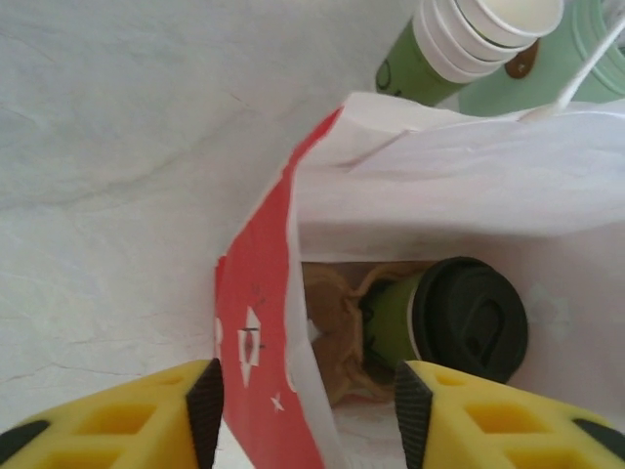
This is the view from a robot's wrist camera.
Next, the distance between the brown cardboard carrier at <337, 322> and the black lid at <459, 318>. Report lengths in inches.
3.7

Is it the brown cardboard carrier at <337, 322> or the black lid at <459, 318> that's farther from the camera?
brown cardboard carrier

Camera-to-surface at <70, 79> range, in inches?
12.1

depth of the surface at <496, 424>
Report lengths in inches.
2.8

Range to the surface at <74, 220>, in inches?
11.4

